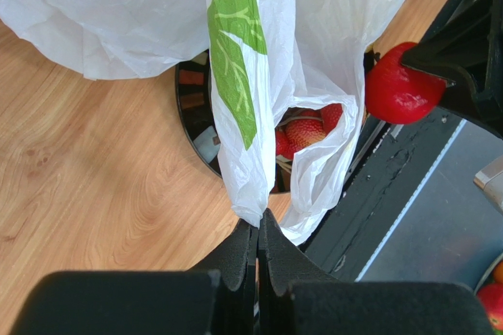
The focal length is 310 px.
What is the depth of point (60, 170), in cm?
27.0
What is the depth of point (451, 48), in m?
0.24
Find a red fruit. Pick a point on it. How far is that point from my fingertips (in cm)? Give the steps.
Where the fingertips would meet: at (258, 216), depth: about 14.9 cm
Red fruit: at (404, 92), depth: about 28.7 cm
Ahead = object depth - fingertip depth = 28.7 - 14.9 = 13.8 cm
Right of the fingertips: about 13.4 cm
Down from the fingertips: about -9.6 cm
Distance = sqrt(ahead^2 + right^2 + down^2) = sqrt(13.8^2 + 13.4^2 + (-9.6)^2) = 21.5 cm
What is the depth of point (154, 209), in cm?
31.6
